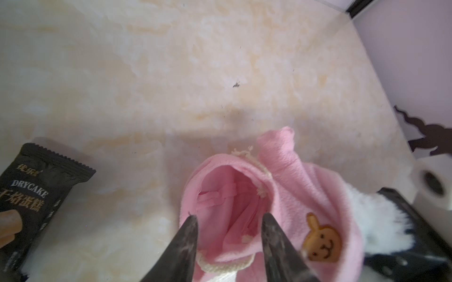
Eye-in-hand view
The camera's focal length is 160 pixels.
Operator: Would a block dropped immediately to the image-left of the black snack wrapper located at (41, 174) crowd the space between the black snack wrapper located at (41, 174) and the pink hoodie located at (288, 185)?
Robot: no
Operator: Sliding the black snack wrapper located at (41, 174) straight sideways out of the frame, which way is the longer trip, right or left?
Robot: right
